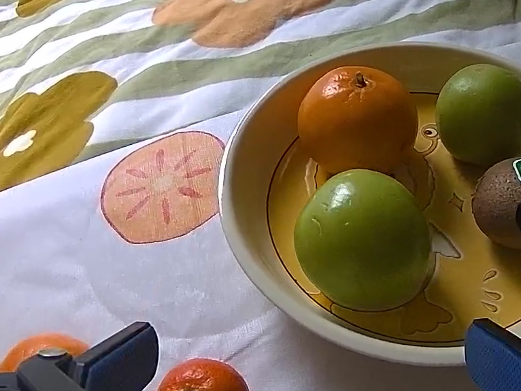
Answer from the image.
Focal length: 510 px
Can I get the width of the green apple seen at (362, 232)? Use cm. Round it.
5 cm
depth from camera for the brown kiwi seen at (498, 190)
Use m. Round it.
0.21 m
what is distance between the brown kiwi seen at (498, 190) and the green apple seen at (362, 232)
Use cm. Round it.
7 cm
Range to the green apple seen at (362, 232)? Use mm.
191 mm
